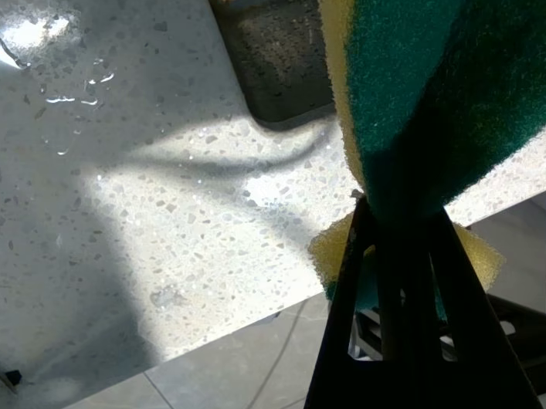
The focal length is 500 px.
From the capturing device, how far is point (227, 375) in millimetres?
1421

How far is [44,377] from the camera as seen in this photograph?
0.856 ft

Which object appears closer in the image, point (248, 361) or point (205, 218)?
point (205, 218)

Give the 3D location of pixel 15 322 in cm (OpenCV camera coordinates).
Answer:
(-11.4, 5.4, 24.4)

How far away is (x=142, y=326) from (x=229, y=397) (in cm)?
128.1

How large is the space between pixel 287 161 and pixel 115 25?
8.8 cm

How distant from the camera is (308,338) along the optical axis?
57.34 inches

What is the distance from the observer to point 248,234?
25.1cm

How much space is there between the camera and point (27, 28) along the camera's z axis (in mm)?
193

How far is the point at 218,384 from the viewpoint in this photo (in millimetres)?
1421

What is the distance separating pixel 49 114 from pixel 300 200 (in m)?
0.11

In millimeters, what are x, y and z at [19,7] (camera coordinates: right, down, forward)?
(-85, -67, 190)

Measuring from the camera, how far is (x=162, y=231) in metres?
0.24

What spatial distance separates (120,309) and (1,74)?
0.11 m

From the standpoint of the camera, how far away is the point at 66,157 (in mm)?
215

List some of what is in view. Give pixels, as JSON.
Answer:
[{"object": "sponge", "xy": [460, 59]}]

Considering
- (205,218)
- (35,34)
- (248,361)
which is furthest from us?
(248,361)

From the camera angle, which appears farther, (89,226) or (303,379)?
(303,379)
